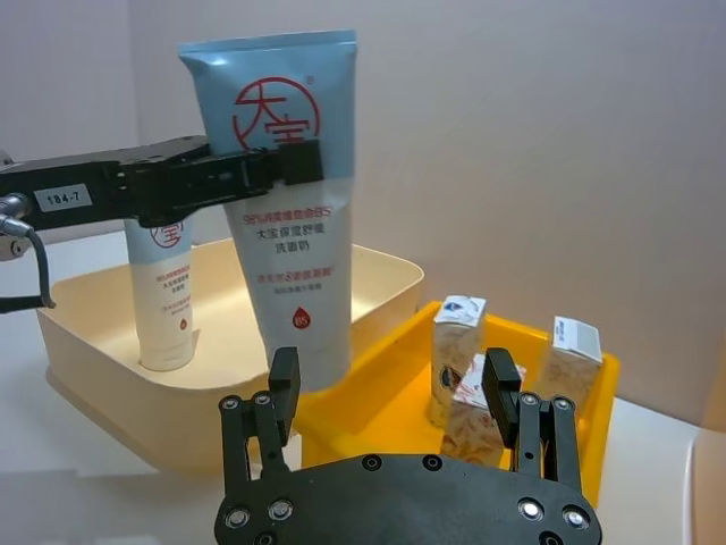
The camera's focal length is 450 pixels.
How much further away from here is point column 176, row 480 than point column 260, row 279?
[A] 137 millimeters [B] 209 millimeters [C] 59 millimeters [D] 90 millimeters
[D]

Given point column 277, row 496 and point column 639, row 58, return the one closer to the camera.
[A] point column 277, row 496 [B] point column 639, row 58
[A]

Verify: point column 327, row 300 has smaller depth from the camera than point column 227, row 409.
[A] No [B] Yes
[A]

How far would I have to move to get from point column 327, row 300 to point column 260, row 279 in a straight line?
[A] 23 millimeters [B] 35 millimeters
[B]

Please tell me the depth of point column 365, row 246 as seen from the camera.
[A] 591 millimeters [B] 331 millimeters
[A]

